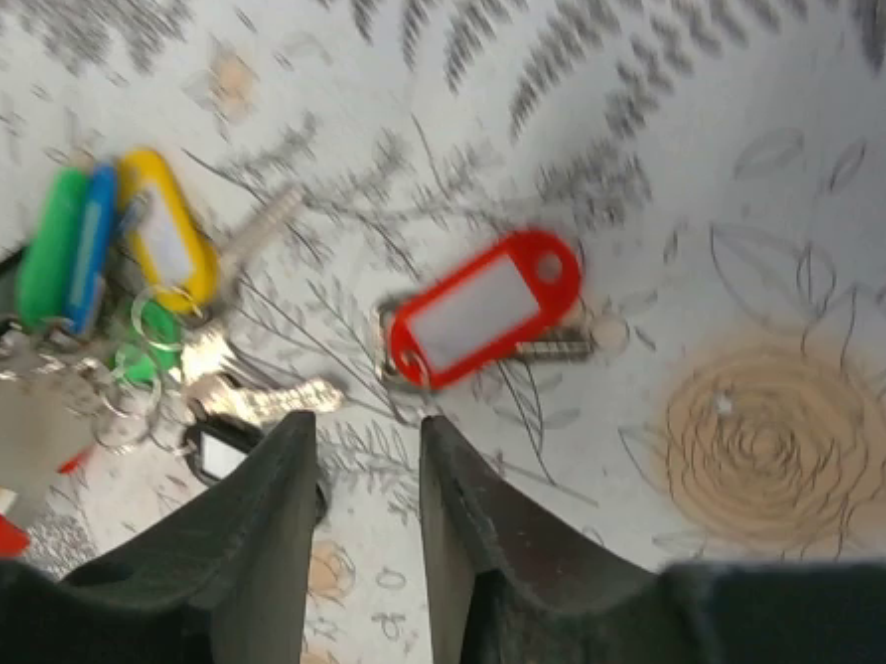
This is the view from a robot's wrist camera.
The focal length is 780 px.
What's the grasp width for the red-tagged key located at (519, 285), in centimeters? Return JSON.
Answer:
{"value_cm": 2.2}
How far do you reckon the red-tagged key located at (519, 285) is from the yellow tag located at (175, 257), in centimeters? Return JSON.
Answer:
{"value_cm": 9.7}
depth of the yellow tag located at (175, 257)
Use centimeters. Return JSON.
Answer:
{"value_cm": 21.4}
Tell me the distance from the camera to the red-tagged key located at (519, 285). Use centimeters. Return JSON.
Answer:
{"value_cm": 17.3}
